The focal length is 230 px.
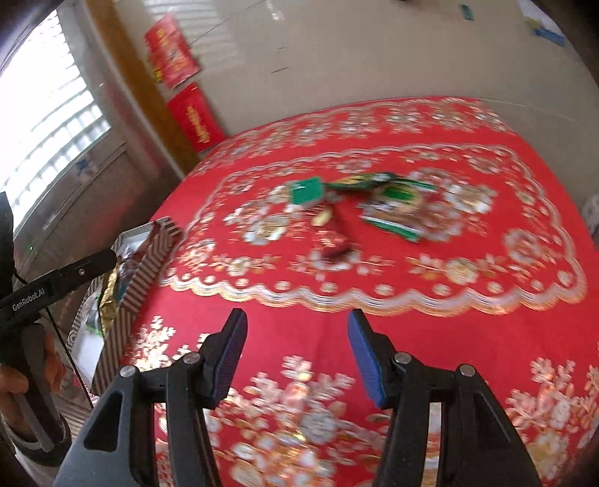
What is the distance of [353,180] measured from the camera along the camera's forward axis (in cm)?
25.3

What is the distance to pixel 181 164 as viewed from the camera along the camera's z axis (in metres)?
0.77

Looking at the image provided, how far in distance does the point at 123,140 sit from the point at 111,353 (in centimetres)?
71.1

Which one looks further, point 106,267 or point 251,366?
point 251,366

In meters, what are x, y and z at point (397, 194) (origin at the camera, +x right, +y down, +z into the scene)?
(0.105, -0.061, 0.219)

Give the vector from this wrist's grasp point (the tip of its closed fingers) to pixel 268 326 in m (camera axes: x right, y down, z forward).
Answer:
(-0.028, 0.031, 0.074)

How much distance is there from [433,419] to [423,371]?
0.306 ft

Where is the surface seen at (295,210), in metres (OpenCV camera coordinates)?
(-0.002, -0.056, 0.298)

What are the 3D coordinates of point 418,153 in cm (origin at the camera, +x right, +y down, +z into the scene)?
(18.2, -14.9, 28.9)

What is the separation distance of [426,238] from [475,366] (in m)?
0.13

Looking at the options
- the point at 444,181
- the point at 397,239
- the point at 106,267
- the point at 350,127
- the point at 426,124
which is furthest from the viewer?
the point at 350,127

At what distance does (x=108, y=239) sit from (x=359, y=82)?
2.895 ft

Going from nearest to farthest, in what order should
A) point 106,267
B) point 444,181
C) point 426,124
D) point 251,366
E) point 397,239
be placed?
point 106,267 < point 251,366 < point 397,239 < point 444,181 < point 426,124

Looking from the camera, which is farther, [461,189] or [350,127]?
[350,127]

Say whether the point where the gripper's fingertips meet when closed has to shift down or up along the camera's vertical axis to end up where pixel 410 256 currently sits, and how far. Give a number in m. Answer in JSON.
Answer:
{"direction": "up", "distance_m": 0.034}

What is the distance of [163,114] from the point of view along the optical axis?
0.65 metres

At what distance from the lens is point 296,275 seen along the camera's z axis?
0.753ft

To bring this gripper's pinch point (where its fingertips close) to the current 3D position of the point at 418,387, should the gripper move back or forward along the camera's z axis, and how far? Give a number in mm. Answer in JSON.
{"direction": "back", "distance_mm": 71}

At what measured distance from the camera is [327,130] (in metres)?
0.45

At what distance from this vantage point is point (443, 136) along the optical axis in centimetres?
29.8

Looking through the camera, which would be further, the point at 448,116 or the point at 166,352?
the point at 448,116

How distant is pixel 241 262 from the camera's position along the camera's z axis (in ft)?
0.89

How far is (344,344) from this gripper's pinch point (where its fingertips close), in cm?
6.4

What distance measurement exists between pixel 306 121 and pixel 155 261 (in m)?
0.49

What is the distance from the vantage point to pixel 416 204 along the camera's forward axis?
8.07 inches

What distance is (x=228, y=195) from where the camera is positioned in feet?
1.31

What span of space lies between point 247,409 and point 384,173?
0.884ft
